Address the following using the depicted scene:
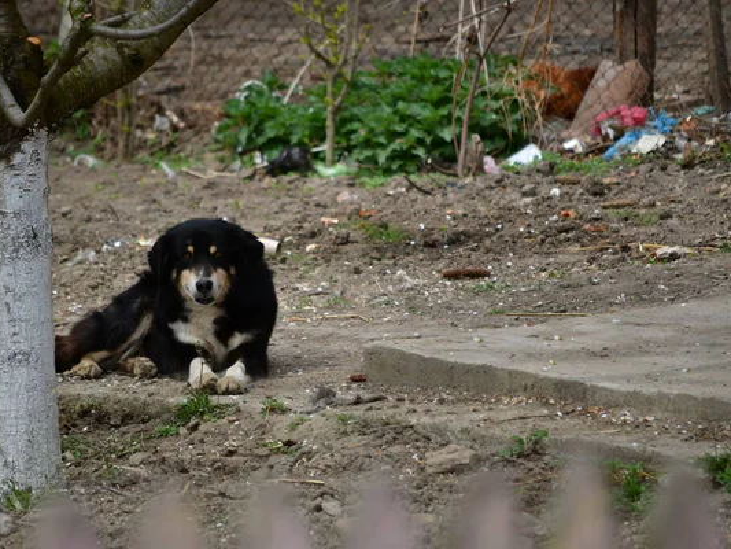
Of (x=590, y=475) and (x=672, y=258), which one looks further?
(x=672, y=258)

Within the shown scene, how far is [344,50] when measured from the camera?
22.7 m

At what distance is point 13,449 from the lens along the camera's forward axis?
29.0 feet

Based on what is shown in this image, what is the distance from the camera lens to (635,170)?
1953 centimetres

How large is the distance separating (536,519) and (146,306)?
5867mm

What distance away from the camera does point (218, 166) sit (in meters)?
24.2

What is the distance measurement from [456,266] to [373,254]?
1019 millimetres

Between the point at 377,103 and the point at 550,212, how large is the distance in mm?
5384

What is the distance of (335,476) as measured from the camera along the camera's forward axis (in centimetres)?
891

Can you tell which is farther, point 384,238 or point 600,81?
point 600,81

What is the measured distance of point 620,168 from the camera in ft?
65.0

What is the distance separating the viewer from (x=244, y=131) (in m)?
23.9

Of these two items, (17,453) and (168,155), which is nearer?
(17,453)

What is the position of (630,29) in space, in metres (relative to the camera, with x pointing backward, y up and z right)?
(-21.37, 2.08, 2.25)

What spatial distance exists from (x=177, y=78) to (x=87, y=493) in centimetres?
1890

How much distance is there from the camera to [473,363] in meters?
10.4

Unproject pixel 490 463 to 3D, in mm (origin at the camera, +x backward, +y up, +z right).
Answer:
(-8658, -650, 430)

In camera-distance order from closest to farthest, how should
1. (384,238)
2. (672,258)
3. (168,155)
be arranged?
(672,258)
(384,238)
(168,155)

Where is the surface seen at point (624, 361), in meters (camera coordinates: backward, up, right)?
(-10.17, -0.35, 1.05)

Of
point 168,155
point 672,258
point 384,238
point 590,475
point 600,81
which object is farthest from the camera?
point 168,155

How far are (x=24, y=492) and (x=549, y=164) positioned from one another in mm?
11683

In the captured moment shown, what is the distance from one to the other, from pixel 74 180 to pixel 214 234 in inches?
453

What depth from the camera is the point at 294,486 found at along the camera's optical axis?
28.9ft
